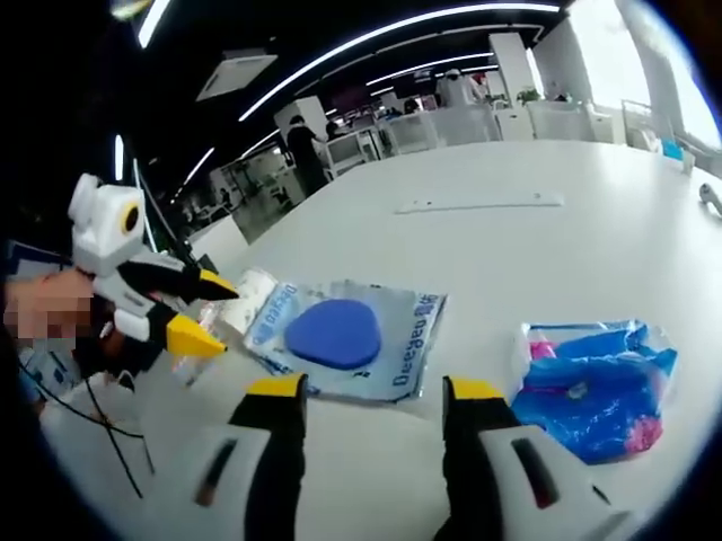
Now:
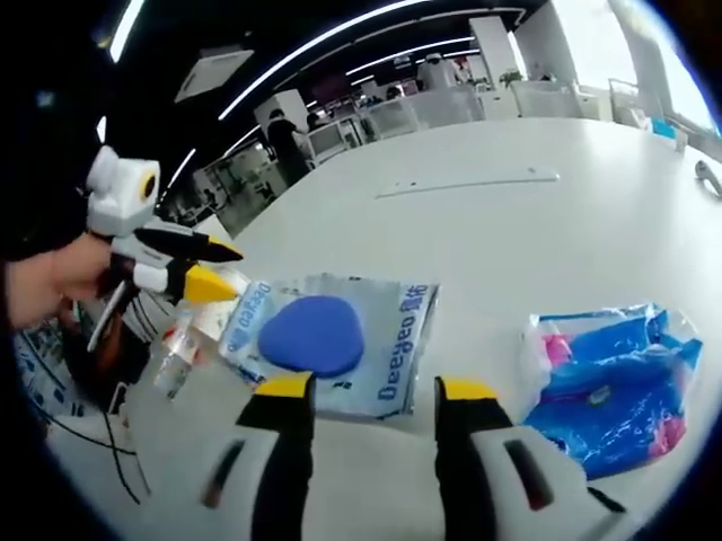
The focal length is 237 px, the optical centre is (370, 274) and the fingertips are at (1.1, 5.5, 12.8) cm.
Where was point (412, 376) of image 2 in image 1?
[422, 366]
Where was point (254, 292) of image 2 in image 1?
[281, 292]
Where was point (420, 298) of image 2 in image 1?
[431, 305]
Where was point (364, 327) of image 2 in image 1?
[382, 327]
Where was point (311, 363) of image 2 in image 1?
[332, 357]
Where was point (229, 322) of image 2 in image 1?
[256, 318]
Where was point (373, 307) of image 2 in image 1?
[391, 310]
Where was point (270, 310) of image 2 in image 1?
[295, 309]
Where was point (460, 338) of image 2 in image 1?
[464, 339]
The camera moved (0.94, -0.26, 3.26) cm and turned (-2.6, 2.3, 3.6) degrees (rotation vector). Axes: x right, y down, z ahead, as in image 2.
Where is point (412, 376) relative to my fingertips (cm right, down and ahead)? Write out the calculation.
In image 1: (422, 366)
Lens distortion: small
With the camera's turn undone = (422, 366) rotated by (2.6, -2.3, -3.6) degrees = (417, 350)
Parallax in y = 350 - 376 = -26 px
Pixels from centre = 350 - 274 = 76 px
Depth = (focal length × move down - pixels from centre × move ahead) / parallax = (237 × (-0.26) - 76 × 3.26) / (-26) = (-61.62 - 247.76) / (-26) = -309.38 / (-26) = 11.9 cm
Right of the camera ≈ 2.3 cm
Down from the camera ≈ 5.6 cm
From the fingertips = (right, down, depth) - fingertips = (2.3, 5.6, 11.9) - (1.1, 5.5, 12.8) = (1.2, 0.1, -0.9) cm
Between the fingers? yes
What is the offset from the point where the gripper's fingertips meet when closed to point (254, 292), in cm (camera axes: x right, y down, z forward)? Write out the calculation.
In image 1: (281, 292)
Lens distortion: too large to triangulate
Depth by eye ≈ 24.8 cm
Right of the camera ≈ -13.3 cm
Down from the camera ≈ 2.1 cm
From the fingertips = (right, down, depth) - fingertips = (-13.3, 2.1, 24.8) - (1.1, 5.5, 12.8) = (-14.4, -3.4, 12.0) cm
Between the fingers? no
